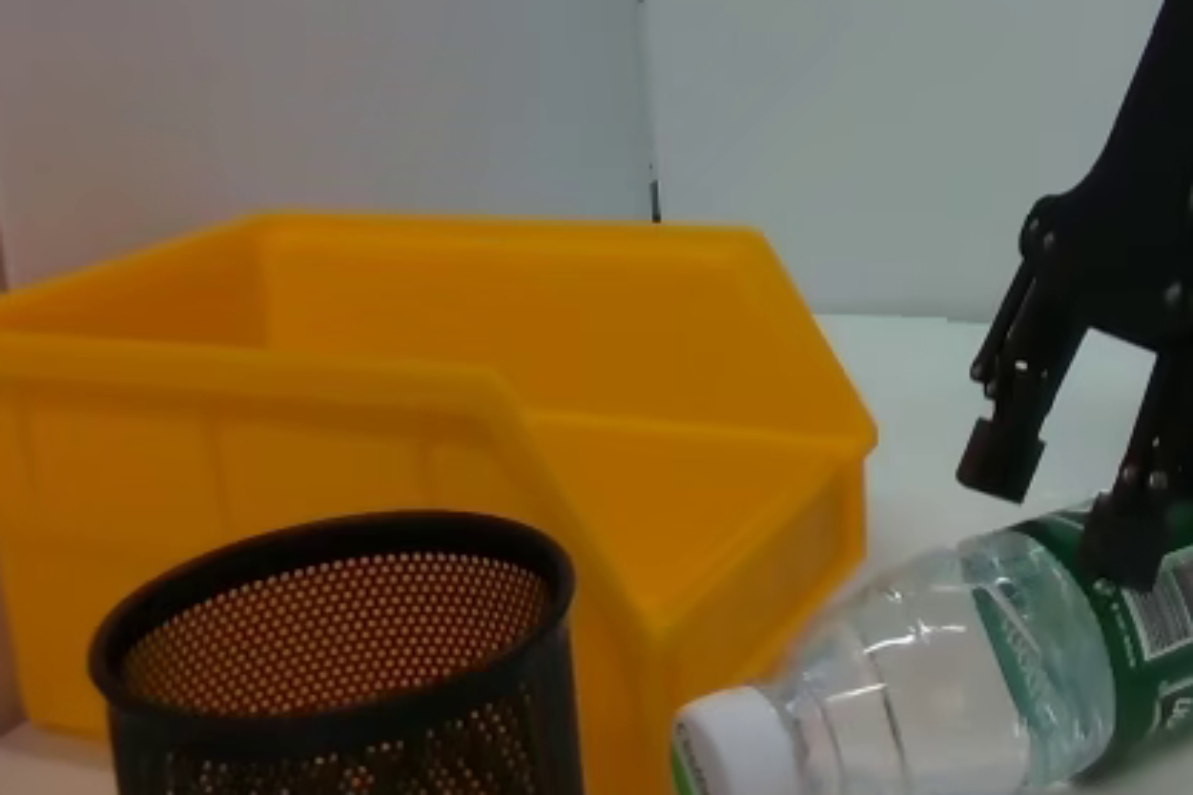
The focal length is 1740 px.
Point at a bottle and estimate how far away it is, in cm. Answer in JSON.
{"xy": [1042, 656], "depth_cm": 40.7}
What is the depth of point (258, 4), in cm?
59.7
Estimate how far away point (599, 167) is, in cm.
83.5
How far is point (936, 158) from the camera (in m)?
0.839
